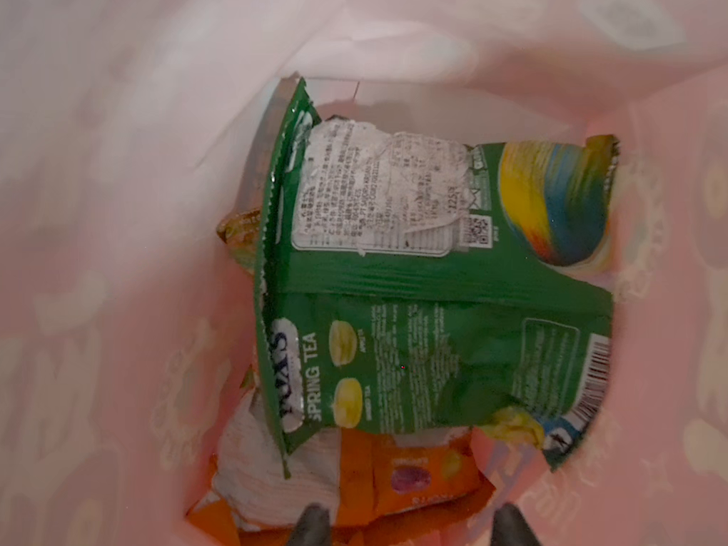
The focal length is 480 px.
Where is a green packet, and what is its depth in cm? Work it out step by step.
Position in the image: (432, 312)
Endpoints: (256, 265), (594, 283)
Size in the image = sqrt((594 - 256)**2 + (283 - 265)**2) = 338 px
True size ~ 12.4 cm
Depth = focal length * true size / size in the image = 480 * 12.4 / 338 = 17.6 cm
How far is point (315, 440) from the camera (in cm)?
19.7
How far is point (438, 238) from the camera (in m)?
0.175
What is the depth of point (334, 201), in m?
0.177
